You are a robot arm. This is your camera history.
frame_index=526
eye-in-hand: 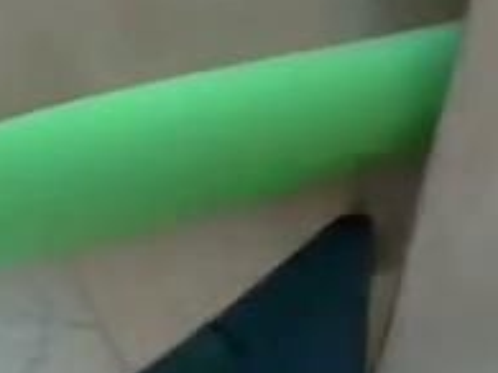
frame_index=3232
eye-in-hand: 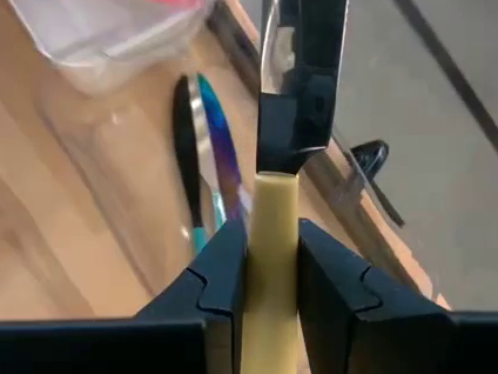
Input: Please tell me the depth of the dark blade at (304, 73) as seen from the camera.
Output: 0.087 m
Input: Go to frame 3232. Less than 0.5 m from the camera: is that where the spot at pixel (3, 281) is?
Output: yes
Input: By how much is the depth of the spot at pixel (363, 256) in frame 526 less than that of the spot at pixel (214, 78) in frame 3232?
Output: 0.249 m
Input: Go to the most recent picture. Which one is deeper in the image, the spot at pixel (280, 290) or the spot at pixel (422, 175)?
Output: the spot at pixel (422, 175)
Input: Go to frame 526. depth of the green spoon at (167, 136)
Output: 0.089 m
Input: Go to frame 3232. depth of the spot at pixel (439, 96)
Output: 1.468 m
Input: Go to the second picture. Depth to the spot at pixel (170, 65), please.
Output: 0.337 m
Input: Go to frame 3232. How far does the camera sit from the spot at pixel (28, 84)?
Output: 0.303 m
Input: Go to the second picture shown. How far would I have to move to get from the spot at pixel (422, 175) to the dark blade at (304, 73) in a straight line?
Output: 1.447 m
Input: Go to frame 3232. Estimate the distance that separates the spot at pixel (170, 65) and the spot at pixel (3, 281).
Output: 0.220 m
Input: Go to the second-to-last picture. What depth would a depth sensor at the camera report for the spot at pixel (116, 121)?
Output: 0.089 m
